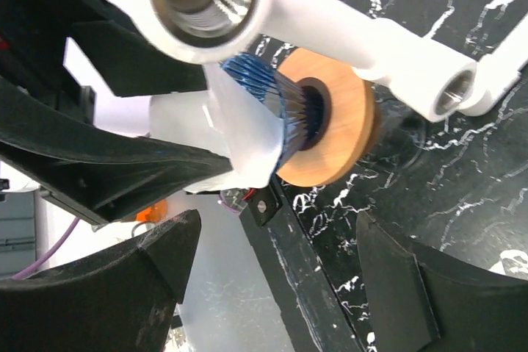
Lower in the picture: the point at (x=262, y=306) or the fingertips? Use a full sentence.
The point at (x=262, y=306) is lower in the picture.
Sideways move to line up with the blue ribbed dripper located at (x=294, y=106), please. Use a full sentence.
For the fingers to line up with the blue ribbed dripper located at (x=294, y=106), the hand should shift 1.1 cm right.
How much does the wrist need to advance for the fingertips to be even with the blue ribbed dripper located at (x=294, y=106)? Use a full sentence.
Counting only the direction the gripper points, the blue ribbed dripper located at (x=294, y=106) is ahead of the jaw tips by 9.8 cm.
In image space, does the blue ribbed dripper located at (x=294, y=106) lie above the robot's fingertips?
Yes.
